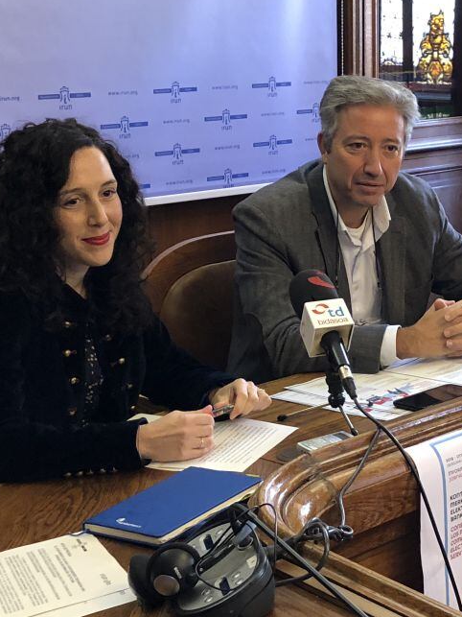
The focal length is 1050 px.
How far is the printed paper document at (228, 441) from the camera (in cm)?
139.1
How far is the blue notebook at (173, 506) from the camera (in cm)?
114.5
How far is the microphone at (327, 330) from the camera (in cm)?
128.6
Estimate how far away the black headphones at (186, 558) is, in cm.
93.8
